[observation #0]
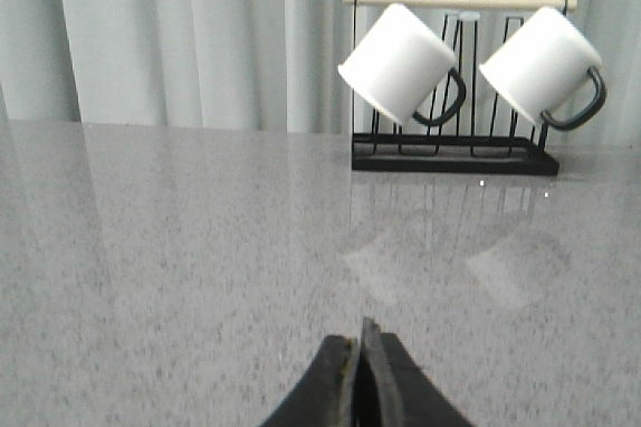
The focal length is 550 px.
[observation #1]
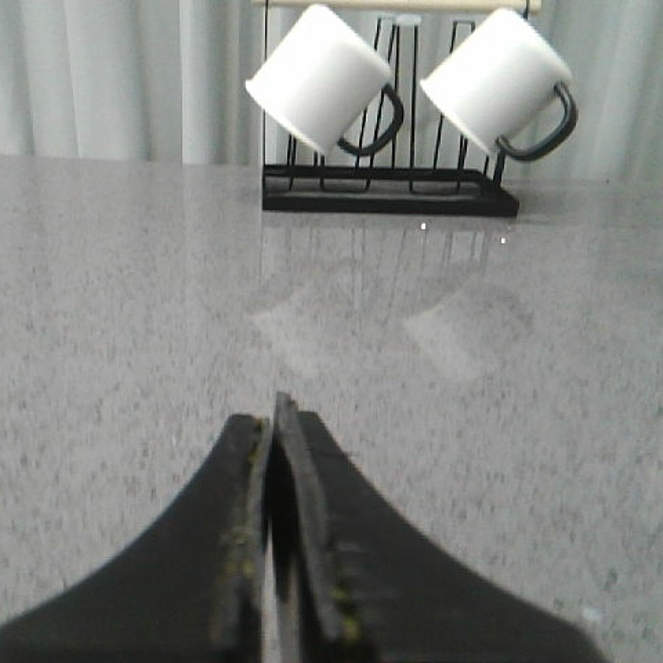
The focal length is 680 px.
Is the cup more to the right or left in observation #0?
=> Right
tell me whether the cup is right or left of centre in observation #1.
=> Right
